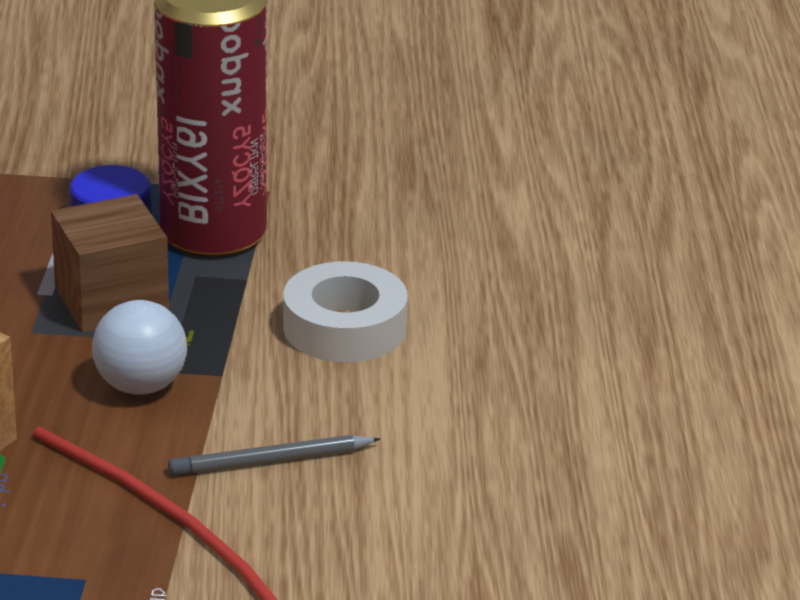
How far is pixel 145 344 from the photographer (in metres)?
1.197

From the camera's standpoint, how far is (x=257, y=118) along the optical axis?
50.95 inches

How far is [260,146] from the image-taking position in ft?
4.282

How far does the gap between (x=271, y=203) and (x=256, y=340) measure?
5.01 inches

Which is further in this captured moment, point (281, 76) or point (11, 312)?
point (281, 76)

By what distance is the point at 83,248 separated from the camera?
1.248 metres

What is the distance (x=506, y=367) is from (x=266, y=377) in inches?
4.41

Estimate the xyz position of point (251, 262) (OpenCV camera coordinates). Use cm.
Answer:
(-7.3, -1.8, 132.3)

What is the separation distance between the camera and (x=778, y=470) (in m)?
1.188

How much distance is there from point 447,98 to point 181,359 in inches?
12.60

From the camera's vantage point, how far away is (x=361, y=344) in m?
1.247

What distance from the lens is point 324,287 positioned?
4.194 feet

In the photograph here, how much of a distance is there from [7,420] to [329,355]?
15.8cm

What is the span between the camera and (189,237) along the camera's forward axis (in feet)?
4.322

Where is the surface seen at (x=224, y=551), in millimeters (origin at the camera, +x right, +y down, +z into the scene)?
(-73, 105, 1120)

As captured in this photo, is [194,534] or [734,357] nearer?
[194,534]

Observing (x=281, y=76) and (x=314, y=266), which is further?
(x=281, y=76)
